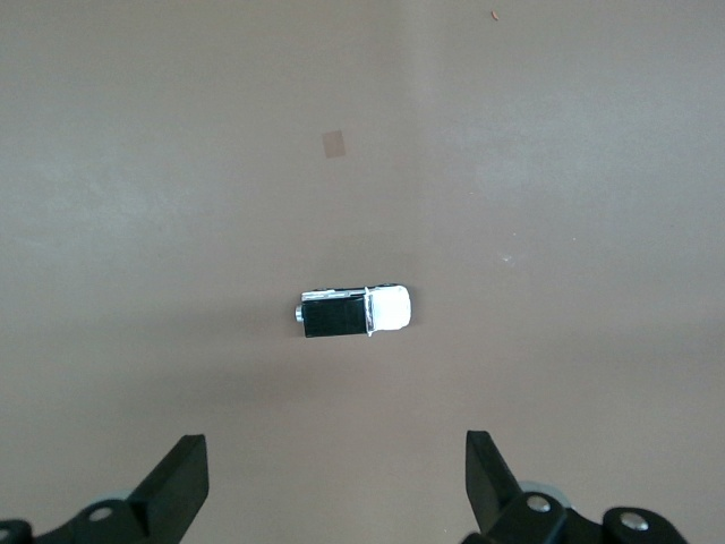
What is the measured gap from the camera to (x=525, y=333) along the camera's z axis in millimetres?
536

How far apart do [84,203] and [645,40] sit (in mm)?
679

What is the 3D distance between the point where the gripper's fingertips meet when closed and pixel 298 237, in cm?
38.7

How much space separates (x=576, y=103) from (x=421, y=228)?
0.225m

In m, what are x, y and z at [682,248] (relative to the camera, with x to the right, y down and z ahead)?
(0.376, -0.033, 0.516)

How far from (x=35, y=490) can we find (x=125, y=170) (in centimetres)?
44.2

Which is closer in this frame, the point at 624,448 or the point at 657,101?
the point at 657,101

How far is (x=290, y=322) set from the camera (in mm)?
543

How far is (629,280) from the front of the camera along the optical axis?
52.3 centimetres

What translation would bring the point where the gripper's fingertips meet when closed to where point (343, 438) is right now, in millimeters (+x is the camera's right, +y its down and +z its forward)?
(-18, 144, 396)

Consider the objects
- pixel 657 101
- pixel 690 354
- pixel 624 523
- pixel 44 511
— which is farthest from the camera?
pixel 44 511

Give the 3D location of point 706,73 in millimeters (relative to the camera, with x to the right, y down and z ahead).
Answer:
(382, -229, 490)

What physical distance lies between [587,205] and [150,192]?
0.521m

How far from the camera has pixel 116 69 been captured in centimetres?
50.8

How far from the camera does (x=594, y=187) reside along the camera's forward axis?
1.675 feet

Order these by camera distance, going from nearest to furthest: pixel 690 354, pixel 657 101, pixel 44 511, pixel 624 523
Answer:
1. pixel 624 523
2. pixel 657 101
3. pixel 690 354
4. pixel 44 511

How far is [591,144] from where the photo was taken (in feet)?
1.654

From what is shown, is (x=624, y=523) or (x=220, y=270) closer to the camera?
(x=624, y=523)

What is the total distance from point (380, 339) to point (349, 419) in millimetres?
112

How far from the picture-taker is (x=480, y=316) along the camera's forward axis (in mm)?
535

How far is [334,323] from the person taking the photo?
19.63 inches

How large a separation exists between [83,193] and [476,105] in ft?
1.574

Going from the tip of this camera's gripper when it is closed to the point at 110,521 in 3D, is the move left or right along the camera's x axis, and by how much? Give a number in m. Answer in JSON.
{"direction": "left", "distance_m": 0.049}

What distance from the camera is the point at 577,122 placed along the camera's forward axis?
0.502 metres

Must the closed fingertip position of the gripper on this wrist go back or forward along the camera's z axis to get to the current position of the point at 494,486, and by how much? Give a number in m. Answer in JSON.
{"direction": "back", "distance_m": 0.050}

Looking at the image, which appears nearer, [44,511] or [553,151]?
[553,151]

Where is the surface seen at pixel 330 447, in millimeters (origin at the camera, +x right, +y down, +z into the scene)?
(-46, 218, 562)
